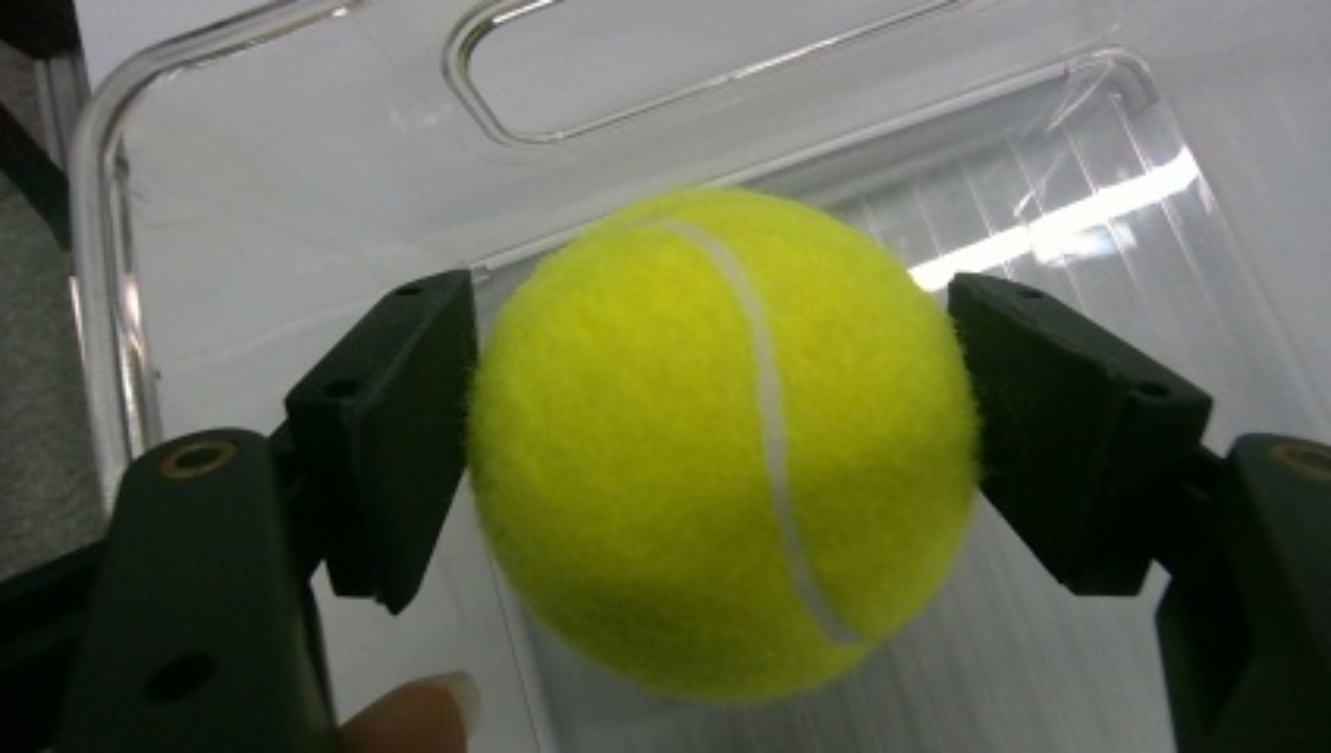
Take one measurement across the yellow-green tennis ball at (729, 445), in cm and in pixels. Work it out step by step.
True size ≈ 6.8 cm
Edges: (472, 445), (974, 445)
Apparent size = 974 − 472 = 502 px
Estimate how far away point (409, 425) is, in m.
0.083
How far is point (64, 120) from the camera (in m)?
1.045
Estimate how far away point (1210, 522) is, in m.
0.071
